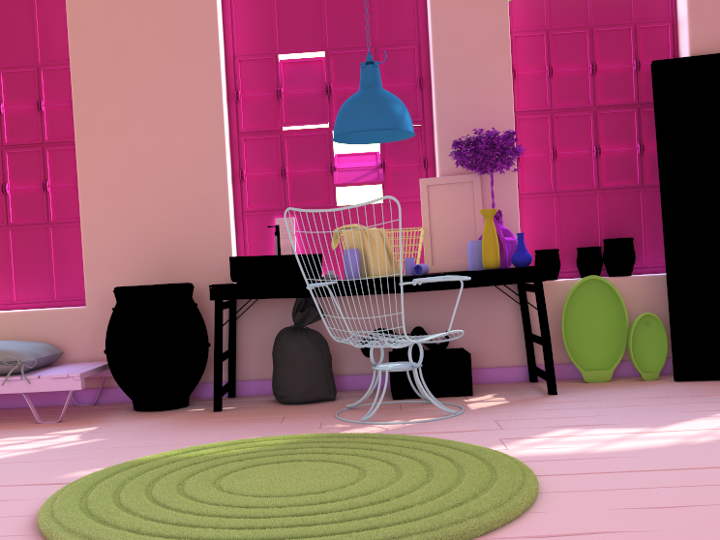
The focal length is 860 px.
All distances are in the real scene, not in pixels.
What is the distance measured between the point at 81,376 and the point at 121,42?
244 cm

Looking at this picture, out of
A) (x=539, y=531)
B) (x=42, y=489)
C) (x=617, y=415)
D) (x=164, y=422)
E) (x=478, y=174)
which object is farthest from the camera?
(x=478, y=174)

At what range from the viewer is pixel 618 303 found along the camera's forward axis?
5.94 meters

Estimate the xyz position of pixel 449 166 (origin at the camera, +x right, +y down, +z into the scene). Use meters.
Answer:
(0.63, -0.73, 6.13)

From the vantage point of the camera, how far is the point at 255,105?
6355 millimetres

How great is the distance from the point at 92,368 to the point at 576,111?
3865 mm

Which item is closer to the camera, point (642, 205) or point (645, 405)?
point (645, 405)

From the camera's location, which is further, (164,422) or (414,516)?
(164,422)

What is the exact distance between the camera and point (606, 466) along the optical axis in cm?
350

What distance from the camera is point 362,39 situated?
636 centimetres

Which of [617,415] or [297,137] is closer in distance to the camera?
[617,415]

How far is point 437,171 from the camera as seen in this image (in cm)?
617

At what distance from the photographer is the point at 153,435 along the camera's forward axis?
4.71 metres

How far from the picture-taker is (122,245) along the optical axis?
6.14 metres

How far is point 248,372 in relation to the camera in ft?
20.1

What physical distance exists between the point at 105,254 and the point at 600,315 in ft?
11.6

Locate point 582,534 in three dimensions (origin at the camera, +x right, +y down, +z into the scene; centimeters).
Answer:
(69, 82, 266)

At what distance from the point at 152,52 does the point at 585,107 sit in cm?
314

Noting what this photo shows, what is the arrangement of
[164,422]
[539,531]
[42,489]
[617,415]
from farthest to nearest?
[164,422] > [617,415] > [42,489] > [539,531]

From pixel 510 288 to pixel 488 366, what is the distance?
831 mm

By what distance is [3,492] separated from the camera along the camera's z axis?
3554 millimetres

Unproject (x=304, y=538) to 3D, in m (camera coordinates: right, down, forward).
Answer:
(-0.17, 0.81, 2.56)

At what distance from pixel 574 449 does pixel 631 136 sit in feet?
10.5
